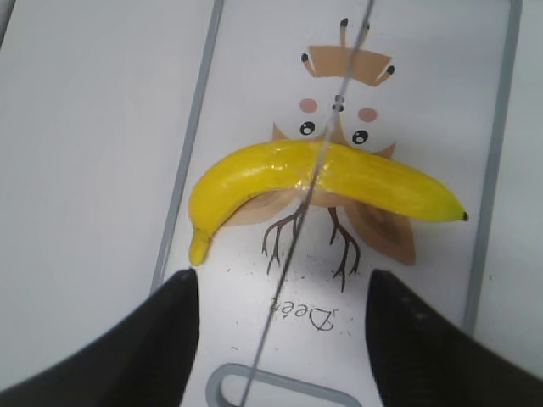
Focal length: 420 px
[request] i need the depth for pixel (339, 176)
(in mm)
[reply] 267mm
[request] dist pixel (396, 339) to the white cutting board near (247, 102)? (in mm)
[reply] 254mm
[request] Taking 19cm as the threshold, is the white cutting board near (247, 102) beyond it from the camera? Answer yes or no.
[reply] Yes
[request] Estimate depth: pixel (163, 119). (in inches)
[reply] 12.8in
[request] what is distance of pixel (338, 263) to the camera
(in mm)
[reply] 291mm
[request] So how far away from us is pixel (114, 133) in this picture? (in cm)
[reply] 33.1cm
